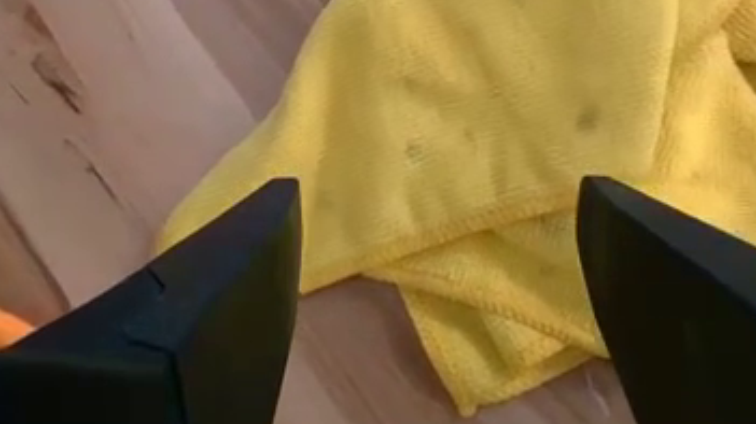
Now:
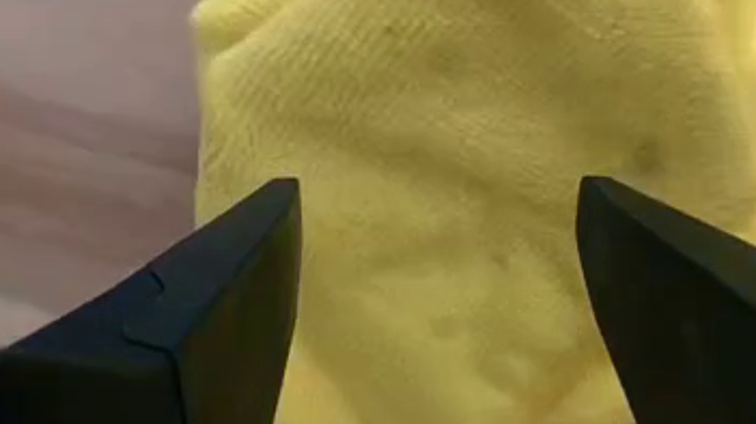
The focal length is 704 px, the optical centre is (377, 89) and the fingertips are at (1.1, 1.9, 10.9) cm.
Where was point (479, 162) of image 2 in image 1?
[498, 65]
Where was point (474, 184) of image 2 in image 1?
[488, 74]
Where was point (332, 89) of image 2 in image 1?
out of view
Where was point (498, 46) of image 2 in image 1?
[551, 3]
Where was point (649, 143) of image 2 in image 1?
[592, 108]
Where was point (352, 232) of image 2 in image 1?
[406, 53]
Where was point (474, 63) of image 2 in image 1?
[532, 5]
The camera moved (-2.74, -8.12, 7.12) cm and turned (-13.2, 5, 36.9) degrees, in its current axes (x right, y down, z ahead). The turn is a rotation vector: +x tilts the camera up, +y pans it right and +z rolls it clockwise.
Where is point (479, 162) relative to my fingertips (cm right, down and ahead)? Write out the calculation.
Same point in image 1: (498, 65)
Lens distortion: small
Corrected for the turn = (498, 65) rotated by (13.2, -5, -36.9) degrees = (352, -142)
Parallax in y = -142 - 162 = -304 px
Pixels from centre = -142 - 89 = -231 px
Depth = (focal length * move down - pixels from centre * move ahead) / parallax = (704 * (-8.12) - (-231) * 7.12) / (-304) = (-5716.48 - (-1644.72)) / (-304) = -4071.76 / (-304) = 13.4 cm
Right of the camera = (x - centre x) * depth / focal length = (479 - 377) * 13.4 / 704 = 1.9 cm
Down from the camera = (y - centre y) * depth / focal length = (162 - 89) * 13.4 / 704 = 1.4 cm
Offset = (right, down, depth) - fingertips = (1.9, 1.4, 13.4) - (1.1, 1.9, 10.9) = (0.8, -0.5, 2.5) cm
Between the fingers? no
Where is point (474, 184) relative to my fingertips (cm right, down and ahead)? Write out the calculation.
Same point in image 1: (488, 74)
Lens distortion: small
Corrected for the turn = (488, 74) rotated by (13.2, -5, -36.9) degrees = (349, -127)
Parallax in y = -127 - 184 = -311 px
Pixels from centre = -127 - 89 = -216 px
Depth = (focal length * move down - pixels from centre * move ahead) / parallax = (704 * (-8.12) - (-216) * 7.12) / (-311) = (-5716.48 - (-1537.92)) / (-311) = -4178.56 / (-311) = 13.4 cm
Right of the camera = (x - centre x) * depth / focal length = (474 - 377) * 13.4 / 704 = 1.8 cm
Down from the camera = (y - centre y) * depth / focal length = (184 - 89) * 13.4 / 704 = 1.8 cm
Offset = (right, down, depth) - fingertips = (1.8, 1.8, 13.4) - (1.1, 1.9, 10.9) = (0.7, -0.1, 2.5) cm
Between the fingers? no
